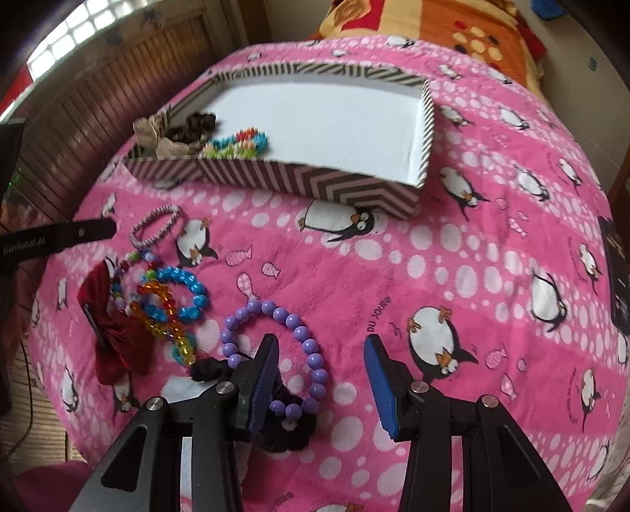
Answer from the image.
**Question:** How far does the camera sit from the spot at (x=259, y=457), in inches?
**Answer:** 4.6

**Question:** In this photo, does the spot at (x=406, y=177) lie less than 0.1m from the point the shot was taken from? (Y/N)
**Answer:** N

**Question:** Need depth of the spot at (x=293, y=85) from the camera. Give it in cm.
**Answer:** 26.8

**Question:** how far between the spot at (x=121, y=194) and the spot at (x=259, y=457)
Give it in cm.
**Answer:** 33.0

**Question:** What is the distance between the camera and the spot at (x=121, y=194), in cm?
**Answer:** 22.6

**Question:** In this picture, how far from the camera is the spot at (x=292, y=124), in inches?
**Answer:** 8.8

